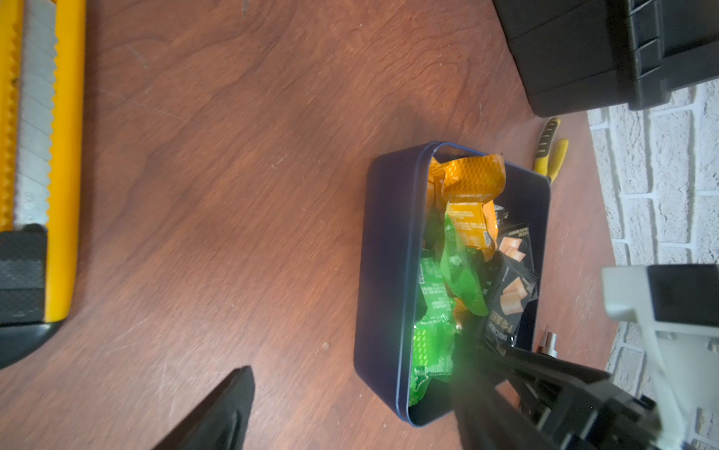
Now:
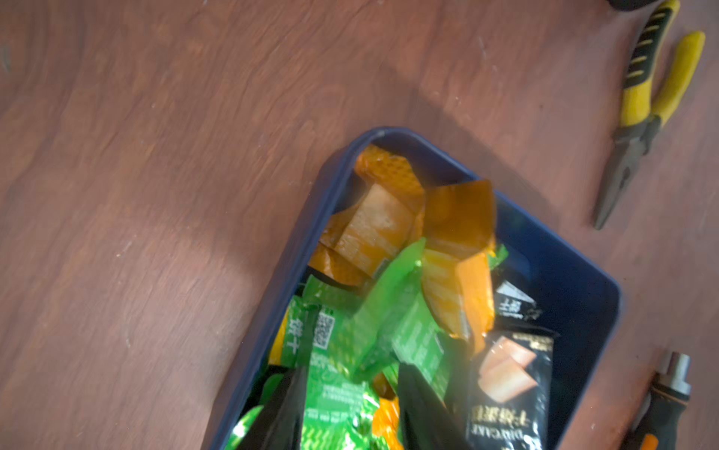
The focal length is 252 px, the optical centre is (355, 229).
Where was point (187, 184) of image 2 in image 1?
[326, 131]
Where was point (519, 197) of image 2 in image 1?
hidden
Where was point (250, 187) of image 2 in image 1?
[360, 147]
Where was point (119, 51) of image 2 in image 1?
[309, 31]
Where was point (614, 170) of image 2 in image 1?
hidden
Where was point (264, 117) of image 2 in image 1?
[375, 105]
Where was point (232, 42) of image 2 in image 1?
[369, 53]
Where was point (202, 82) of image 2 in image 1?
[348, 70]
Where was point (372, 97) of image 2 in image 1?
[429, 116]
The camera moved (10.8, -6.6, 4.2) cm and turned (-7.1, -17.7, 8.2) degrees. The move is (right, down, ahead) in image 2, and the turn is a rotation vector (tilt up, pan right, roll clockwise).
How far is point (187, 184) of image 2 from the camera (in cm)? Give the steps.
Match in image 1: (326, 131)
Lens distortion: small
Corrected for the turn = (326, 131) rotated by (7.1, 17.7, -8.2) degrees = (388, 92)
Shift in x = 388 - 187 = 201 px
Pixels from centre = 388 - 355 = 33 px
Depth = (focal length * move right - pixels from centre * move ahead) / shift = (252 * 10.8 - 33 * 4.2) / 201 = (2721.6 - 138.6) / 201 = 2583 / 201 = 12.9 cm
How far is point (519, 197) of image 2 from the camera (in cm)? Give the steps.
Match in image 1: hidden, so can't triangulate
Depth by eye ~ 19.0 cm
